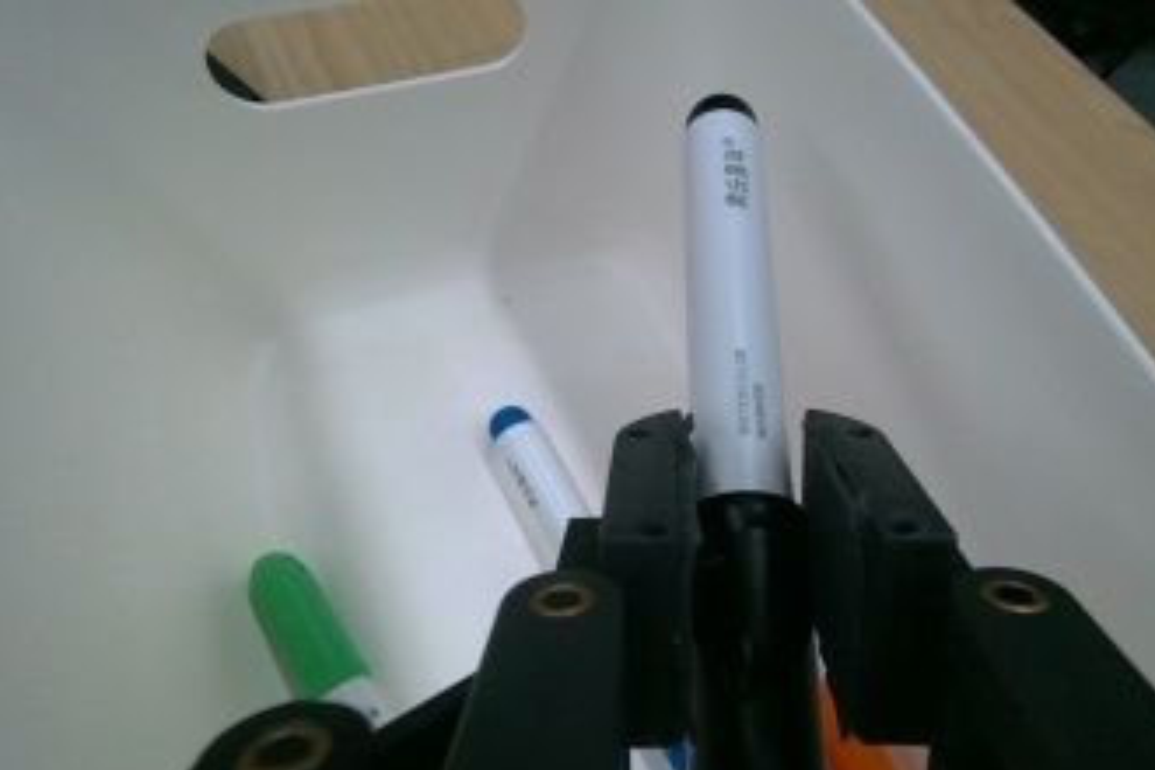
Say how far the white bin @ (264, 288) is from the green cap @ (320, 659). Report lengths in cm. 12.2 cm
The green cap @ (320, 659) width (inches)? 0.7 in
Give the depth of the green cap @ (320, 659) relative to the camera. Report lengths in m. 0.205 m
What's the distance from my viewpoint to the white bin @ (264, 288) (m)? 0.247 m
